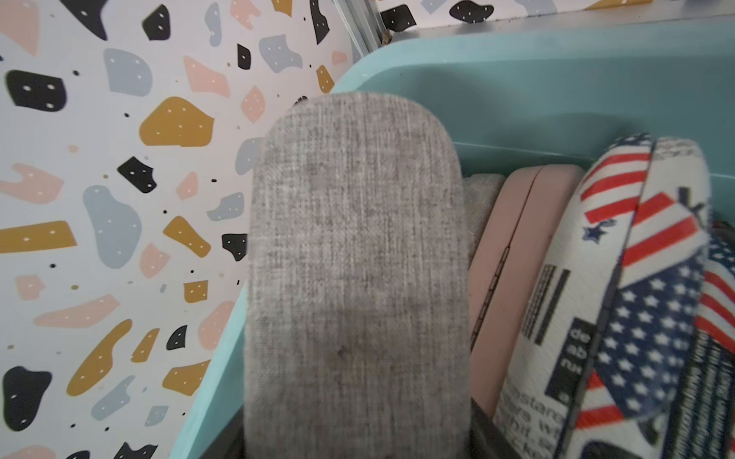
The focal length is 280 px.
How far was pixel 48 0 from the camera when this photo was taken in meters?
0.175

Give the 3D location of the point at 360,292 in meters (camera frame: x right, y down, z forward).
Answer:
(-0.002, 0.015, 0.069)

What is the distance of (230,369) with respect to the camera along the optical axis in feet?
0.420

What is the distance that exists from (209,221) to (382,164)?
274 millimetres

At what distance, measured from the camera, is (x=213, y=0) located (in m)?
0.250

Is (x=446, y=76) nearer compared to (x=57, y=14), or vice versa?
(x=446, y=76)

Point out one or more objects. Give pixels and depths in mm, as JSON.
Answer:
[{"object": "grey case", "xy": [358, 289], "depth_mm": 69}]

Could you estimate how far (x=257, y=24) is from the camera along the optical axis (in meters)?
0.288

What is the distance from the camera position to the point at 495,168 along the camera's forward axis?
168 millimetres

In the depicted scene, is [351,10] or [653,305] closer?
[653,305]

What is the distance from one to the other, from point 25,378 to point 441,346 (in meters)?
0.313

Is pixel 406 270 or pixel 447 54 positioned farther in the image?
pixel 447 54

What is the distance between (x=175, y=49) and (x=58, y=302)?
208 mm

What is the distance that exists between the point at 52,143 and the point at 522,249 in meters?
0.292

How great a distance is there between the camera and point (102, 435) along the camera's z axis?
245 mm

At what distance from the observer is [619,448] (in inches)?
2.95

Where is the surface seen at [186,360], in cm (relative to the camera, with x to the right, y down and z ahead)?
(-20.0, 13.6, 29.9)

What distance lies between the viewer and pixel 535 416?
0.084 meters
